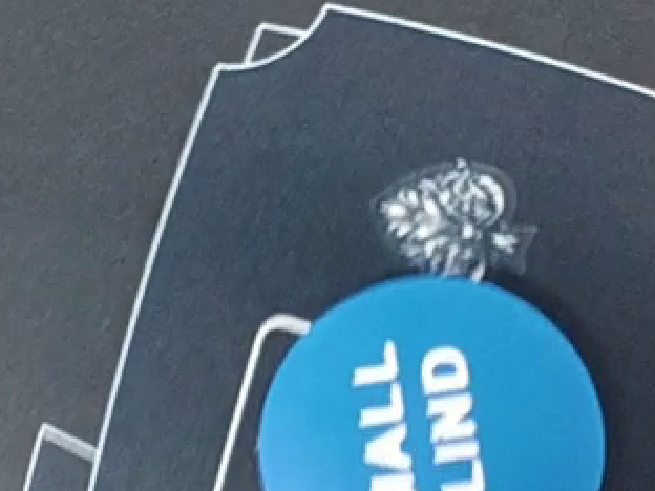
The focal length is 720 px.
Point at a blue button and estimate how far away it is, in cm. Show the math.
Pixel: (435, 433)
Edge pixels: (259, 447), (603, 447)
Apparent size = 603 − 259 = 344 px
Actual size ≈ 4.9 cm
Distance from the camera = focal length × actual size / apparent size = 720 × 4.9 / 344 = 10.3 cm
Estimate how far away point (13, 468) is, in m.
0.106
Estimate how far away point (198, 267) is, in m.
0.106
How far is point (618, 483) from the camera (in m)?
0.101
